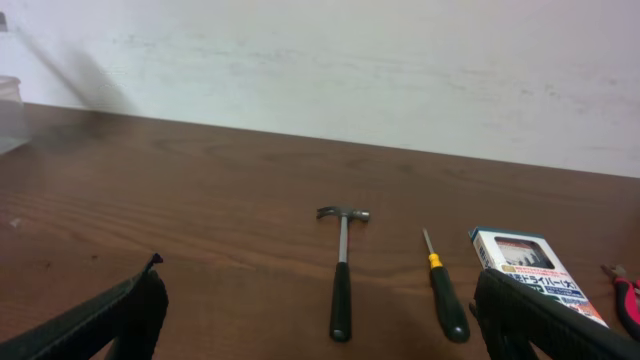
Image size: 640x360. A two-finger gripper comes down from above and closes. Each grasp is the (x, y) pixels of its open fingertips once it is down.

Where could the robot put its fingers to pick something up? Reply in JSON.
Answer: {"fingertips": [[316, 284], [364, 286]]}

